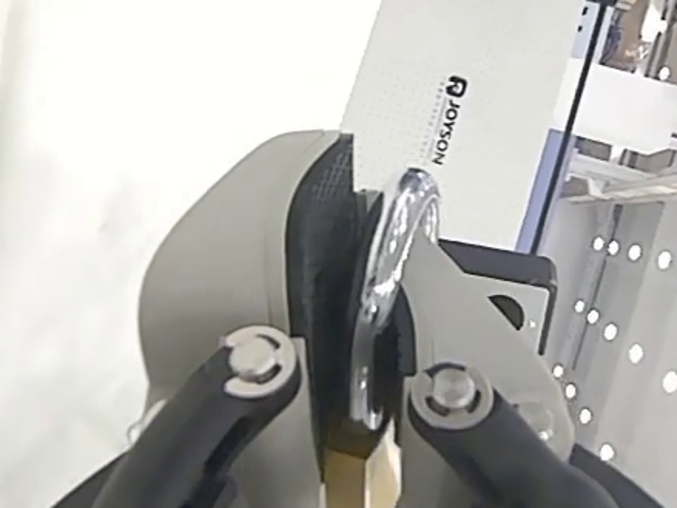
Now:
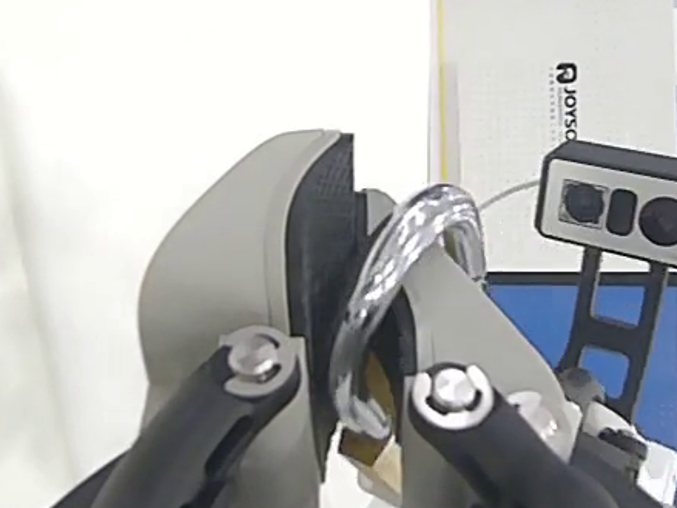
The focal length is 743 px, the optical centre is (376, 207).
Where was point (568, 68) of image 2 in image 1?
[459, 83]
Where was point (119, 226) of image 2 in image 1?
[69, 173]
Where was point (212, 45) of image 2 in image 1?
[199, 9]
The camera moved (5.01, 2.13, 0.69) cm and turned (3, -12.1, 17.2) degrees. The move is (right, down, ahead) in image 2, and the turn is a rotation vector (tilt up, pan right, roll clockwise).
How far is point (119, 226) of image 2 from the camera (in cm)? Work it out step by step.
Same point in image 1: (69, 173)
Lens distortion: small
With the camera's turn undone = (69, 173) rotated by (-3, 12.1, -17.2) degrees = (247, 277)
Shift in x = 247 − 119 = 128 px
Pixels from centre = 247 − 376 = -129 px
Depth = (focal length × move right − pixels from centre × move ahead) / shift = (743 × 5.01 − (-129) × 0.69) / 128 = (3722.43 − (-89.01)) / 128 = 3811.44 / 128 = 29.8 cm
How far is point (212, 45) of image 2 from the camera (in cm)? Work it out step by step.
Same point in image 1: (199, 9)
Lens distortion: small
With the camera's turn undone = (199, 9) rotated by (-3, 12.1, -17.2) degrees = (316, 91)
Shift in x = 316 − 212 = 104 px
Pixels from centre = 316 − 376 = -60 px
Depth = (focal length × move right − pixels from centre × move ahead) / shift = (743 × 5.01 − (-60) × 0.69) / 104 = (3722.43 − (-41.4)) / 104 = 3763.83 / 104 = 36.2 cm
